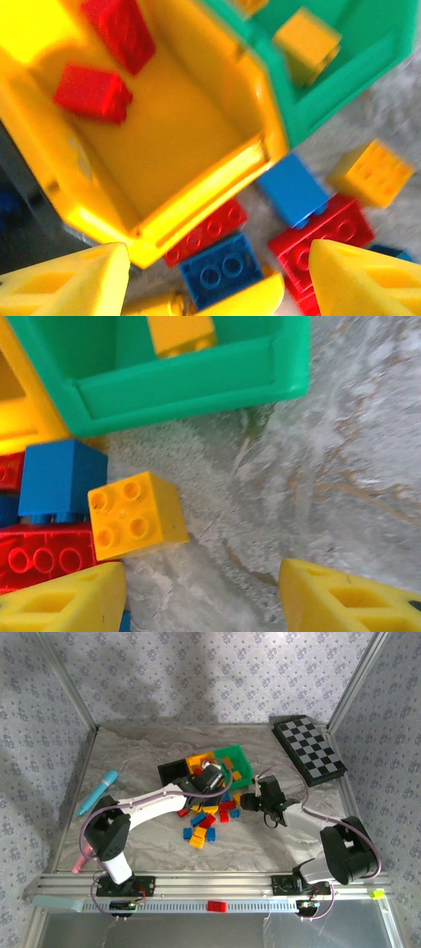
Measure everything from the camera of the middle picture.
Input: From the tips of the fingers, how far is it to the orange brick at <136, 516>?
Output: roughly 1.4 in
